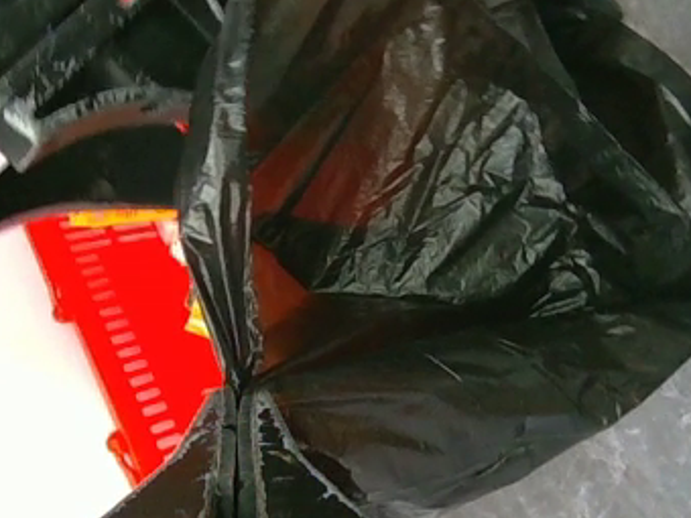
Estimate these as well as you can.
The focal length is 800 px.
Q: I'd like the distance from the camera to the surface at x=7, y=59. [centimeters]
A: About 20.8 cm.
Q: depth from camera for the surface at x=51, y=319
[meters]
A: Roughly 0.755 m.
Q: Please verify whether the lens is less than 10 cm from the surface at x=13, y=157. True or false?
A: False
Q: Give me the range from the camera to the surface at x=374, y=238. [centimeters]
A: Approximately 19.8 cm.
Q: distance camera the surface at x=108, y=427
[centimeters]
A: It's about 72.0 cm away.
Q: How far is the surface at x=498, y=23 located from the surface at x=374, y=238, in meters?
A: About 0.067 m apart.
